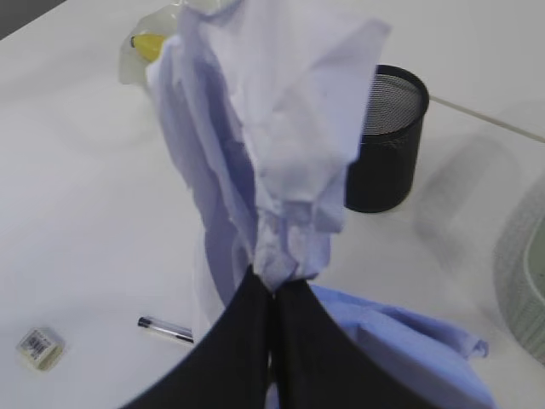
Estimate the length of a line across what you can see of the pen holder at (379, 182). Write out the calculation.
Actual span ~ 12.4 cm
Opposite edges: (372, 212), (402, 70)
Span in the image = sqrt((402 - 372)**2 + (212 - 70)**2) = 145 px
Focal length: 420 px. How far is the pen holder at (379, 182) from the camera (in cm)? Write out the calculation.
Depth = focal length * actual span / span in the image = 420 * 12.4 / 145 = 35.9 cm
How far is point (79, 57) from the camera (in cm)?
63.5
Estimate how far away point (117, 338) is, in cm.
35.3
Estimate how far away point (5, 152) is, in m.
0.533
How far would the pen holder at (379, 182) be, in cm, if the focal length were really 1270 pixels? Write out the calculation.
Depth = focal length * actual span / span in the image = 1270 * 12.4 / 145 = 108.6 cm
